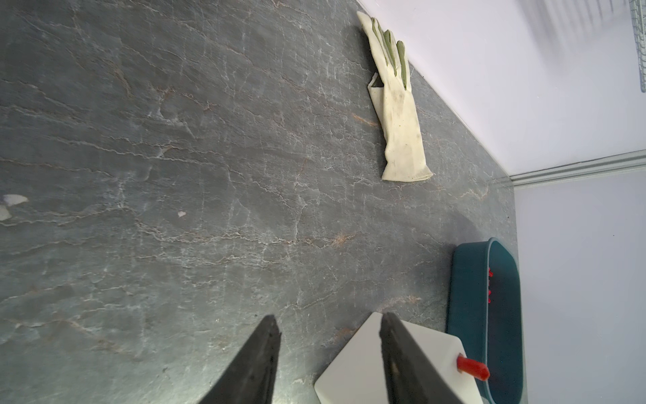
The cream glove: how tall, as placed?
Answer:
In this pose, the height of the cream glove is 3.4cm.
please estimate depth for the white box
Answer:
From the viewpoint of this photo, the white box is 21.8cm away.
